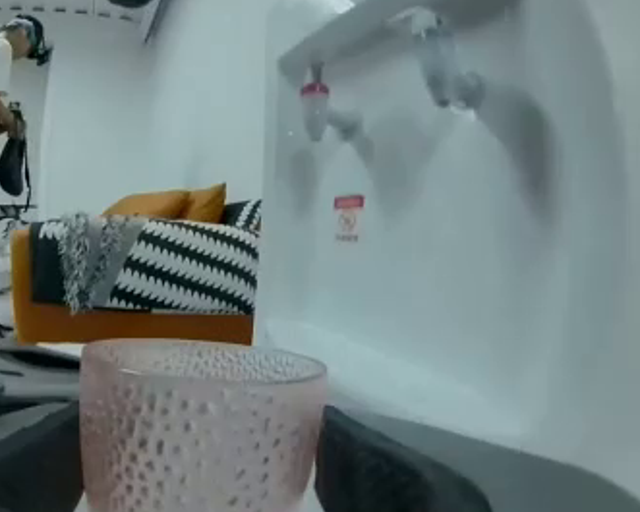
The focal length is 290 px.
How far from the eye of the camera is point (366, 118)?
0.266 m

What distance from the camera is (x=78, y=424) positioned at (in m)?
0.057

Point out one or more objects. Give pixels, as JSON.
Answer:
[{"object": "pink dimpled glass cup", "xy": [196, 491]}]

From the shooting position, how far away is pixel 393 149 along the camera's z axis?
25.0cm

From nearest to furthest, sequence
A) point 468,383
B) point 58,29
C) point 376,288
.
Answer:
point 468,383, point 376,288, point 58,29

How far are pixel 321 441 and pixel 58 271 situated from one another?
597 mm

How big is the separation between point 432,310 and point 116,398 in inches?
8.29

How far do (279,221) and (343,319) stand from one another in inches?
4.97

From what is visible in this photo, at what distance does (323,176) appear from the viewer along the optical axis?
0.296 metres

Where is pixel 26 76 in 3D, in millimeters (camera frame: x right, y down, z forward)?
(-2526, -1788, 1543)

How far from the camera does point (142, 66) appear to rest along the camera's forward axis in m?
2.120

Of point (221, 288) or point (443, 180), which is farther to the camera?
point (221, 288)

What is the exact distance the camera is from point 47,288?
403 mm

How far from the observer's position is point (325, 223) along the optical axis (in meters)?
0.293

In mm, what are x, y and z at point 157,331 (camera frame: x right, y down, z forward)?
(-330, 163, 534)

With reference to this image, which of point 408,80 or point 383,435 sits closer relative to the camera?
point 383,435

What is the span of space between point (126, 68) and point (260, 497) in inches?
125.12

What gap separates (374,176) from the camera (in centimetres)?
26.2
